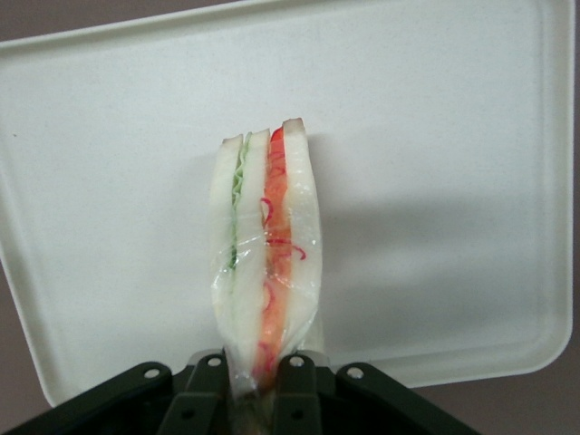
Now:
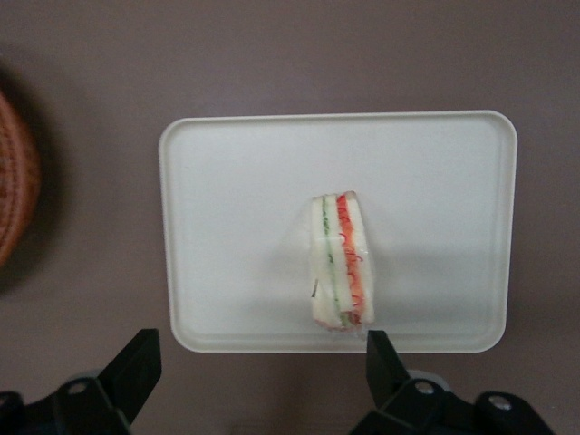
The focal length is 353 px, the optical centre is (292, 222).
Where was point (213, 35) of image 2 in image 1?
out of view
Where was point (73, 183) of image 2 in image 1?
out of view
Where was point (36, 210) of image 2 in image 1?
out of view
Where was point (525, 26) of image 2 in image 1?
out of view
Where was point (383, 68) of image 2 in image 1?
out of view
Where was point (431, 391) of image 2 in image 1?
on the gripper
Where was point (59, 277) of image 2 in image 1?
out of view
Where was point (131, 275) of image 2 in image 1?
out of view
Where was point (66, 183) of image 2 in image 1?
out of view
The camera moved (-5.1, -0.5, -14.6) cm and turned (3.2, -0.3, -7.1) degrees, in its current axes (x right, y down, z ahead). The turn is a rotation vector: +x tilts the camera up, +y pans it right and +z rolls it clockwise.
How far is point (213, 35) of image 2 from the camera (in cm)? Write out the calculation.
Match in image 1: out of view, so can't triangulate
Estimated depth ≈ 36.4 cm
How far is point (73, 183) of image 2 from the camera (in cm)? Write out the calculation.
Match in image 1: out of view, so can't triangulate
Estimated depth ≈ 39.0 cm
